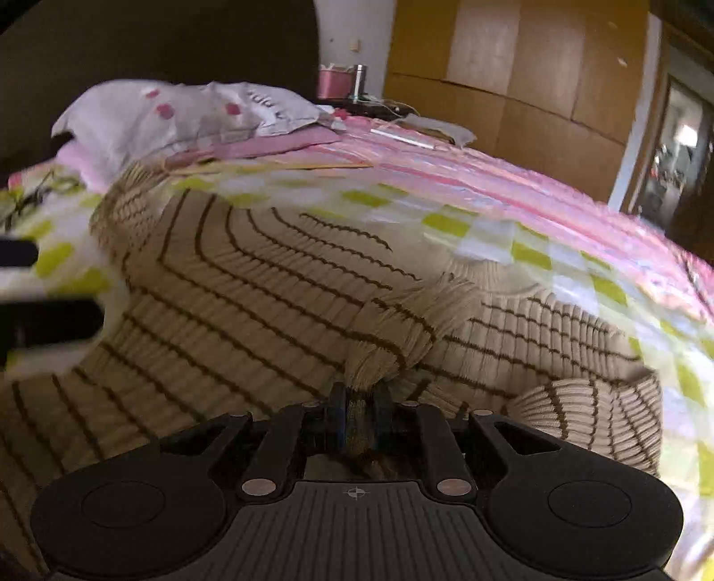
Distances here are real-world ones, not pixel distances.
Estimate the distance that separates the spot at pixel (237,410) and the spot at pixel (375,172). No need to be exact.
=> 55 centimetres
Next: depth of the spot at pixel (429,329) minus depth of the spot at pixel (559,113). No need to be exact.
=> -134 centimetres
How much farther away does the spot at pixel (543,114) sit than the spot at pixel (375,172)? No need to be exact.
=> 96 centimetres
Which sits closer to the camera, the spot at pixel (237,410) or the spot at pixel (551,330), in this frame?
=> The spot at pixel (237,410)
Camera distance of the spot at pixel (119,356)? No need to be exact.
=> 17 centimetres
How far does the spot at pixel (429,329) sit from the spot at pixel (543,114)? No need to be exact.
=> 216 centimetres
